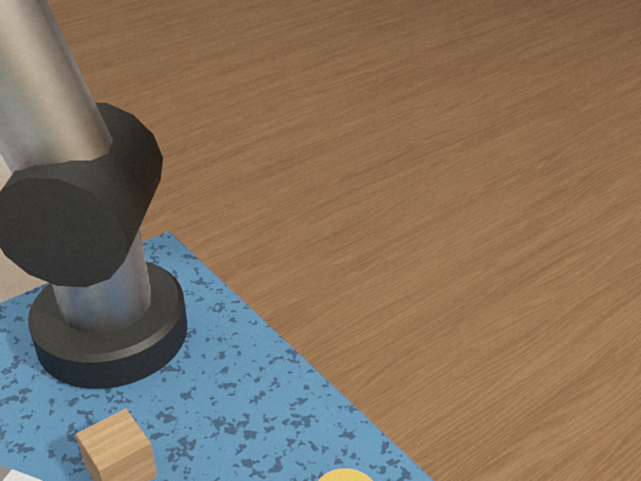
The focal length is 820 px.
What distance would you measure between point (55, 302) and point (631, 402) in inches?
48.24

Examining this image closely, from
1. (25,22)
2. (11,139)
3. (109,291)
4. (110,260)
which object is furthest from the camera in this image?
(109,291)

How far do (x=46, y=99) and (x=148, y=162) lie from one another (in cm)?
9.2

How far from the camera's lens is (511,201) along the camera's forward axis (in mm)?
2028

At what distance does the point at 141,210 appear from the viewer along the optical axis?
0.534 meters

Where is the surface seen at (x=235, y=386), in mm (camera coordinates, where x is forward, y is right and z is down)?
(584, -61, 105)

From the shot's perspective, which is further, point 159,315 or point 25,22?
point 159,315

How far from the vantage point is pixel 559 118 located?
2.358 meters

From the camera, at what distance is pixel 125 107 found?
2.413 meters

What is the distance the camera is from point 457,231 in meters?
1.932

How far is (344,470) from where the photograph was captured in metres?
0.381

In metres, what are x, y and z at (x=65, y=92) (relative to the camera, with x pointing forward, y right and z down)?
(0.481, -0.151, -0.087)

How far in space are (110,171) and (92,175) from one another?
0.60 inches

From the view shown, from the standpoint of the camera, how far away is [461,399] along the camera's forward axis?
152.2 centimetres

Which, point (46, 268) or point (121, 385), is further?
point (121, 385)

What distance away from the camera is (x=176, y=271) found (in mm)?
685

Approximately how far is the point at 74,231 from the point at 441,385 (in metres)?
1.150
